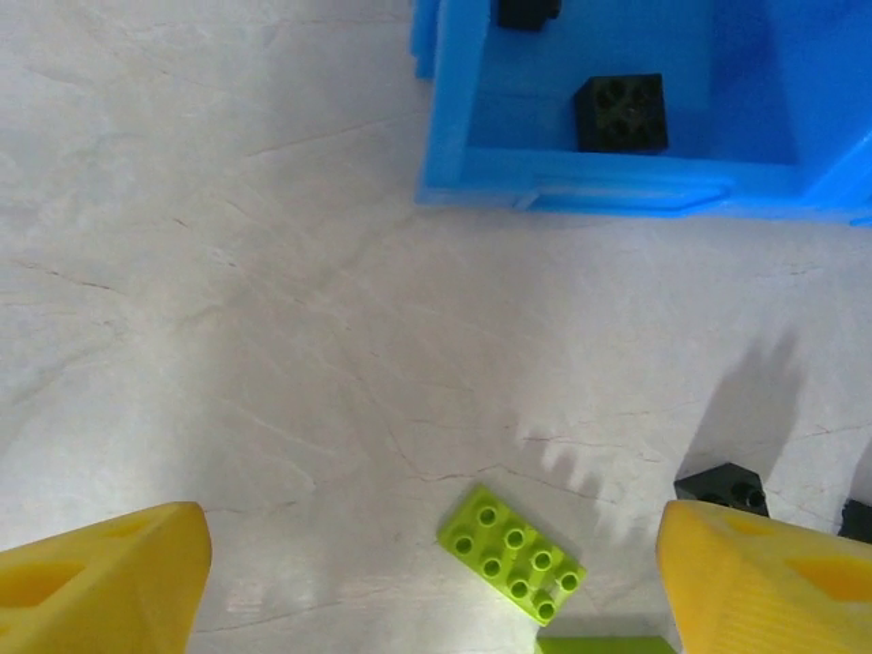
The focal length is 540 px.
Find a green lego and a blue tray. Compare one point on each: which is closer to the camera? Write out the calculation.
Green lego: pixel (485, 534), depth ≈ 23.3 cm
Blue tray: pixel (767, 78), depth ≈ 21.1 cm
Depths: 21.1 < 23.3
Closer: blue tray
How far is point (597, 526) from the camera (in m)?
0.250
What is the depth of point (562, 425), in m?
0.246
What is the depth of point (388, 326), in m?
0.236
